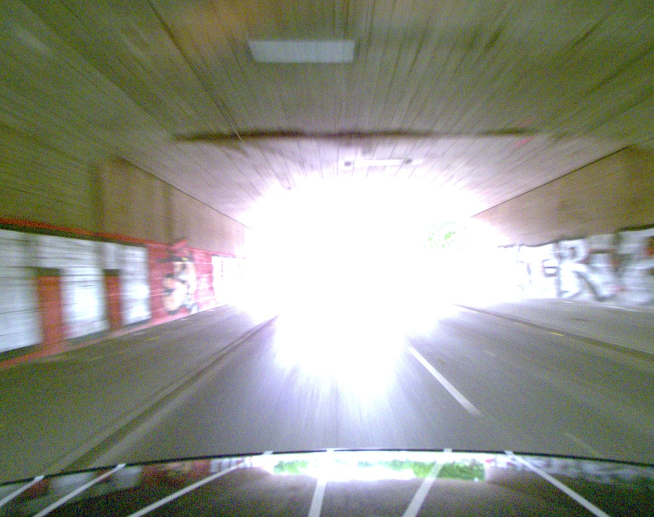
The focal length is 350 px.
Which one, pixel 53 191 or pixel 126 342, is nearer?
pixel 53 191

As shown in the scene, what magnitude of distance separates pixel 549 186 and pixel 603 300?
4.92 meters

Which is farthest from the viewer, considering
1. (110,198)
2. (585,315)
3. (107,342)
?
(585,315)

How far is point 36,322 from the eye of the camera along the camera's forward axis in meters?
6.48

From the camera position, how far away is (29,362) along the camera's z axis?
6.26m

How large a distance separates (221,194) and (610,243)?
42.8ft

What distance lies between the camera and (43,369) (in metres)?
6.26

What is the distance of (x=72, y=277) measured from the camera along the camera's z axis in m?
7.43

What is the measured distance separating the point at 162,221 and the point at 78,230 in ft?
12.3

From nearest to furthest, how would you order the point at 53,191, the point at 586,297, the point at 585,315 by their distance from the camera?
the point at 53,191 < the point at 585,315 < the point at 586,297

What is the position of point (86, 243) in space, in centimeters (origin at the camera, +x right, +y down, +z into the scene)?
(-544, -31, 798)

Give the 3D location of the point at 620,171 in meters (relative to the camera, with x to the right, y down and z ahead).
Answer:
(8.54, -2.50, 10.15)

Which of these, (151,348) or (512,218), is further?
(512,218)

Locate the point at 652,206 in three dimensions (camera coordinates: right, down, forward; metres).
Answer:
(8.59, -1.34, 9.17)

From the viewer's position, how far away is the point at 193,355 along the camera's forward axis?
22.9 feet

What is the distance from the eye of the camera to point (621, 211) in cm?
1013

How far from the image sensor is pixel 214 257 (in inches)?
637

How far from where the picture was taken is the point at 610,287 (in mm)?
10588

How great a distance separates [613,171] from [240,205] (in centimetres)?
1330

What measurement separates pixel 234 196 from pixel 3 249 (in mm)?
8317

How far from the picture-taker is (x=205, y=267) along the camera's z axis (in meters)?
14.9

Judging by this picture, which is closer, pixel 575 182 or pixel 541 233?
pixel 575 182

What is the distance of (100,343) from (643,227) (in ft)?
46.8
